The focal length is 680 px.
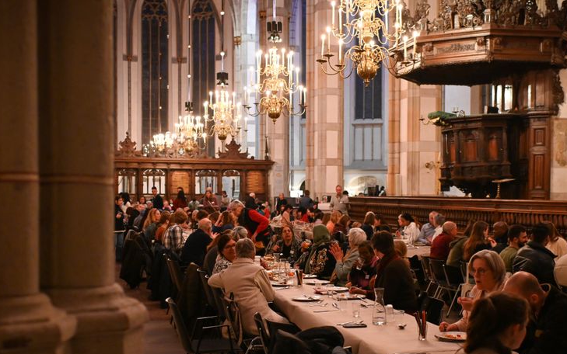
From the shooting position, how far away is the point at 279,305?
6171 mm

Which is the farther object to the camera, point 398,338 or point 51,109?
point 398,338

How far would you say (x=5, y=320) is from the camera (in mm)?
1948

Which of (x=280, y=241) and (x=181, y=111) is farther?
(x=181, y=111)

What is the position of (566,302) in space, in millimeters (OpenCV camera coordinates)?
(1554, 690, 3720)

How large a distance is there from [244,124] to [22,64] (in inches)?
1156

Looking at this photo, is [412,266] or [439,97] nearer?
[412,266]

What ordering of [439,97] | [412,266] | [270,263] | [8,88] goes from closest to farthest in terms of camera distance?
[8,88], [270,263], [412,266], [439,97]

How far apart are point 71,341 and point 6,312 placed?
0.27 meters

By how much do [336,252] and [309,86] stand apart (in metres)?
13.5

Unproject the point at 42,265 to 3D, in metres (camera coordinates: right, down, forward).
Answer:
(-0.78, 0.29, 2.21)

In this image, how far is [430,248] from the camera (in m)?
9.60

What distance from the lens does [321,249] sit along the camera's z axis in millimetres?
7952

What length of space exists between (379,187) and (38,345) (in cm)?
2567

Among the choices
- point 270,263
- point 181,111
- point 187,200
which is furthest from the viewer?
point 181,111

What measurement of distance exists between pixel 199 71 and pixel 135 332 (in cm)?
3508

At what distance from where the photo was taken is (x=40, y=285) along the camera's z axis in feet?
7.26

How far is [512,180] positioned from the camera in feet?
45.7

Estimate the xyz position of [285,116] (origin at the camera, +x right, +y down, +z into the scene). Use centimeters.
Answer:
(6, -234, 2664)

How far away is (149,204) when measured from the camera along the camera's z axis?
17149mm

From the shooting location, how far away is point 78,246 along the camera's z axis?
2219 mm

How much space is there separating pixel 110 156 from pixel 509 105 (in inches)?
557

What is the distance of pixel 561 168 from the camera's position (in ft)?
48.1
